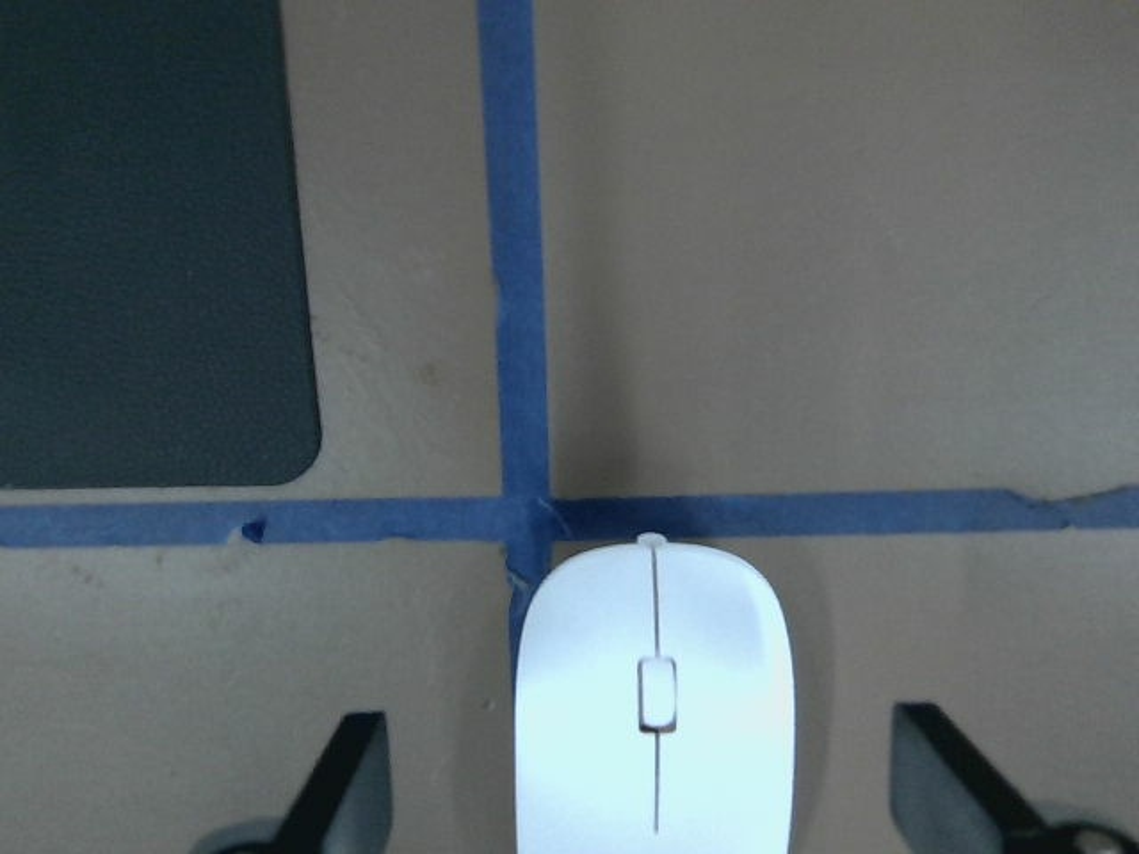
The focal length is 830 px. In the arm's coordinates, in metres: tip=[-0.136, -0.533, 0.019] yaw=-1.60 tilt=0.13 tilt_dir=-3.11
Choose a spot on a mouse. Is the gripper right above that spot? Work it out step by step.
Mouse: at (654, 676)
Going straight down, the gripper lands at: (632, 711)
Error right in the picture ≈ 0.005 m
Error up in the picture ≈ 0.007 m
Picture right, in the arm's axes = (cos(yaw), sin(yaw)) = (cos(-1.60), sin(-1.60)) = (-0.029, -1.000)
Picture up, in the arm's axes = (-sin(yaw), cos(yaw)) = (1.000, -0.029)
Move = error right × picture right + error up × picture up = 0.005 × (-0.029, -1.000) + 0.007 × (1.000, -0.029) = (0.007, -0.005) m
Target = tip + move = (-0.136, -0.533) + (0.007, -0.005) = (-0.129, -0.538) m
Distance to move = √(0.007² + (-0.005)²) = 0.009 m
Lined up (within 0.02 m)? 0.009 < 0.02, so yes
